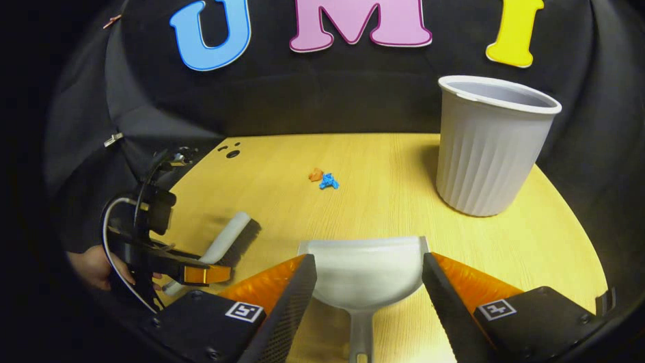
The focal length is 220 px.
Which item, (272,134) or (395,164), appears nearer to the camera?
(395,164)

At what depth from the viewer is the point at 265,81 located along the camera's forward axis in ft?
1.986

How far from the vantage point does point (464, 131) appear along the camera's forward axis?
0.272 m

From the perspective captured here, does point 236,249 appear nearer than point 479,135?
No

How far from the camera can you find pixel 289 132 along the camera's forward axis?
0.745m

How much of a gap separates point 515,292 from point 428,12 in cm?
64.3

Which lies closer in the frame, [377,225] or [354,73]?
[377,225]

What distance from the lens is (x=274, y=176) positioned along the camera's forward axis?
576 millimetres

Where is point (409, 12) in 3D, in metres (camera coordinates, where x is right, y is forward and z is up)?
(0.191, 0.360, 0.483)

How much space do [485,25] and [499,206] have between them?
549 mm

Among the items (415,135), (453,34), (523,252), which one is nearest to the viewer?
(523,252)

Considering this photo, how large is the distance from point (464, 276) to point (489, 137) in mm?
253

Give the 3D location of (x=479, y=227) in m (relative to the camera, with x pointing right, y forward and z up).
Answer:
(0.274, 0.311, -0.102)

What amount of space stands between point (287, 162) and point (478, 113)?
50.4 centimetres

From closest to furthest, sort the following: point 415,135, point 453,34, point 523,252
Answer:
point 523,252 → point 453,34 → point 415,135

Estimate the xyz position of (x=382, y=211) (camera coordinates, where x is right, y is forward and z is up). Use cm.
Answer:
(11.3, 40.8, -6.7)

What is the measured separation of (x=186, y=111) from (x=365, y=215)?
2.733 feet

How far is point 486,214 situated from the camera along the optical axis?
0.313 metres

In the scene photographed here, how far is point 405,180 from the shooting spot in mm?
472

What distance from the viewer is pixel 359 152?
0.608 m

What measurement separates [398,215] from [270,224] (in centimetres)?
25.3

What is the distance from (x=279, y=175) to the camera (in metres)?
0.574

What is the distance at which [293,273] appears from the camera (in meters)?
0.127
